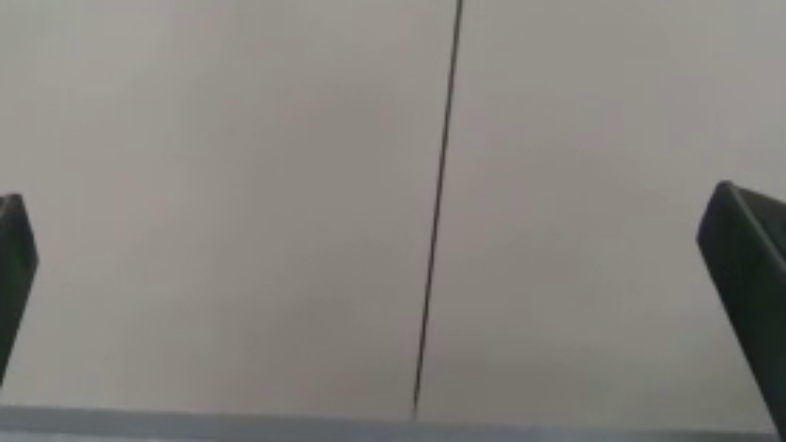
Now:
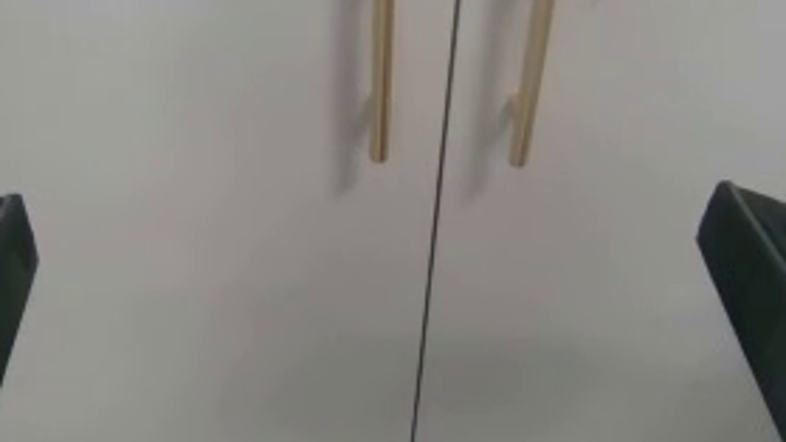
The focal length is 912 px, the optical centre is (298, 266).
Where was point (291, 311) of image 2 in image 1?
[285, 132]
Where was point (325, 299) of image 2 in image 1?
[325, 116]
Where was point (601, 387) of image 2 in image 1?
[649, 239]
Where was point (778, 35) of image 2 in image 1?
out of view
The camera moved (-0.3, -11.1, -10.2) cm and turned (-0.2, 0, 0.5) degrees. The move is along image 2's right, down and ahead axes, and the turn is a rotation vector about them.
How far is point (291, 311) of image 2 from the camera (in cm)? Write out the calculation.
In image 1: (285, 132)
Lens distortion: small
With the camera's turn undone = (285, 132) rotated by (0.2, 0, -0.5) degrees = (284, 129)
Parallax in y = 129 - 311 = -182 px
Pixels from centre = 129 - 266 = -137 px
Depth = (focal length · move down - pixels from centre · move ahead) / parallax = (912 · (-11.1) - (-137) · (-10.2)) / (-182) = (-10123.2 - 1397.4) / (-182) = -11520.6 / (-182) = 63.3 cm
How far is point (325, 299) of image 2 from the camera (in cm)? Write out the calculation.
In image 1: (325, 116)
Lens distortion: small
With the camera's turn undone = (325, 116) rotated by (0.2, 0, -0.5) degrees = (324, 112)
Parallax in y = 112 - 299 = -187 px
Pixels from centre = 112 - 266 = -154 px
Depth = (focal length · move down - pixels from centre · move ahead) / parallax = (912 · (-11.1) - (-154) · (-10.2)) / (-187) = (-10123.2 - 1570.8) / (-187) = -11694 / (-187) = 62.5 cm
